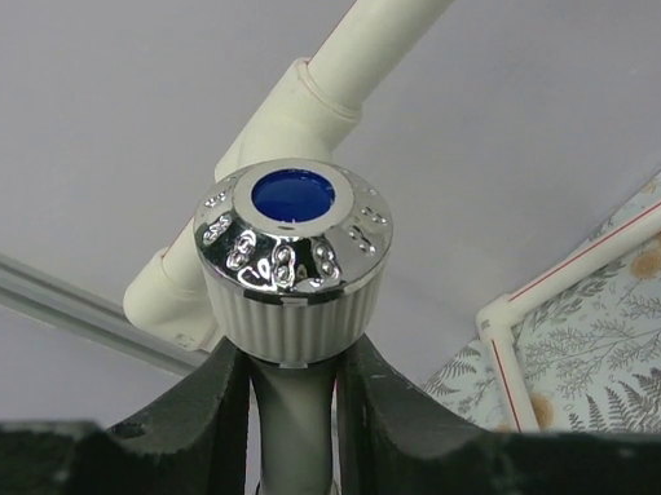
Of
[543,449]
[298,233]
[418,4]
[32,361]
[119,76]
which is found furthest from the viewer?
[32,361]

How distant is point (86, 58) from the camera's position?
384 mm

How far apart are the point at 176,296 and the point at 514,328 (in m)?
0.424

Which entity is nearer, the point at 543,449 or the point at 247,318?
the point at 543,449

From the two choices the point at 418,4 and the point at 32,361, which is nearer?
the point at 418,4

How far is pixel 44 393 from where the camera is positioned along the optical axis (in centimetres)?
40.6

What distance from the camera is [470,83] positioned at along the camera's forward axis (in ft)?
1.461

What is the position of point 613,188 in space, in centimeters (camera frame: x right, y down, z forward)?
(28.4, -5.9, 52.2)

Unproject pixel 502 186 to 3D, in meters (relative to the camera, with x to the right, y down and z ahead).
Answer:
(0.167, -0.059, 0.504)

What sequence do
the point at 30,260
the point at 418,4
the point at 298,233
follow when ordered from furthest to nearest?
the point at 30,260
the point at 418,4
the point at 298,233

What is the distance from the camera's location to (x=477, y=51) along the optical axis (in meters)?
0.432

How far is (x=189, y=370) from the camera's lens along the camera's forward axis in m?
0.518

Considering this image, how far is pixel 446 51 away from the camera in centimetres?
42.7

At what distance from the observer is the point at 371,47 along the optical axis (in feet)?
0.560

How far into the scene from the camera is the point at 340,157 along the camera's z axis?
462 millimetres

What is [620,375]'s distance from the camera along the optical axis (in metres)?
0.446

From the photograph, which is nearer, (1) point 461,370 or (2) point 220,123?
(2) point 220,123

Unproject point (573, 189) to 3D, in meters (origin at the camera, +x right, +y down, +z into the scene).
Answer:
(0.241, -0.057, 0.517)

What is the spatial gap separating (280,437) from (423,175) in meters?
0.394

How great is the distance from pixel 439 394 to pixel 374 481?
22.22 inches

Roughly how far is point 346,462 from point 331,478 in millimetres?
28

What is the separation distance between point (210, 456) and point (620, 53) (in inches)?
19.95

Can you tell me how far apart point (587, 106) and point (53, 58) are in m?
0.454
